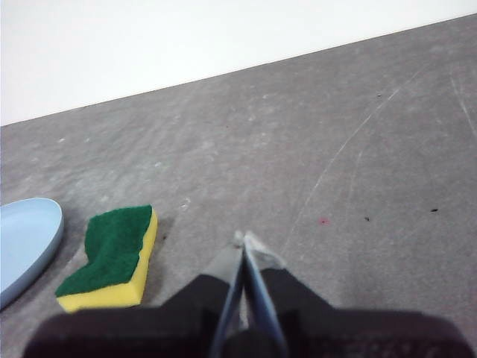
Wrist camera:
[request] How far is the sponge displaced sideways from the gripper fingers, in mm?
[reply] 111 left
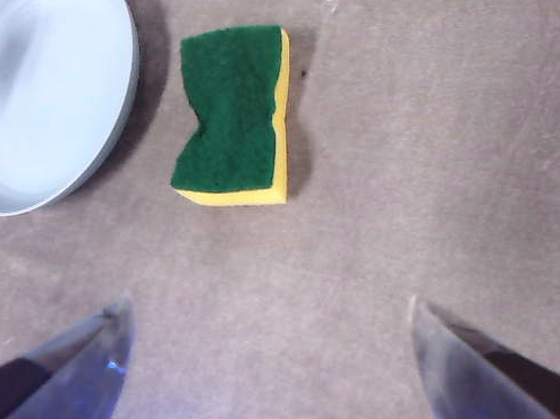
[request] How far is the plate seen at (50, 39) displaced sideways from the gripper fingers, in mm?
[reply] 174 left
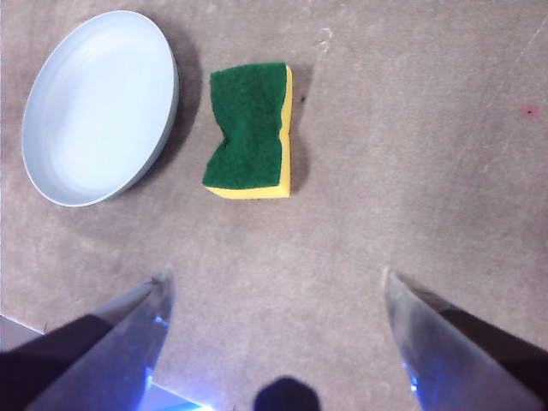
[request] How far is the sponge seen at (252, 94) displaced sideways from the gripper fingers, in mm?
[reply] 21 left
